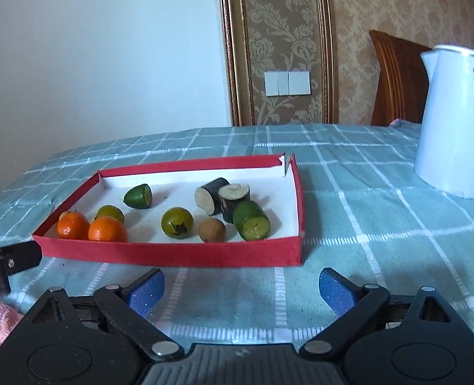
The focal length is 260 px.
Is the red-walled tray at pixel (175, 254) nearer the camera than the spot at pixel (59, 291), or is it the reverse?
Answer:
spot at pixel (59, 291)
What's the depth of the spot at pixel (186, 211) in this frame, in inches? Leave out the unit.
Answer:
10.5
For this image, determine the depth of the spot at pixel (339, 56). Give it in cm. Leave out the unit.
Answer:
89.6
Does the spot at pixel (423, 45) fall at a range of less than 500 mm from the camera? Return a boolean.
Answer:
False
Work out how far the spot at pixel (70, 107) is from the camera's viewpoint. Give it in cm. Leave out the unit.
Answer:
83.7
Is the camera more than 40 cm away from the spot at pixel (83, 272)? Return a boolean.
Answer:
False
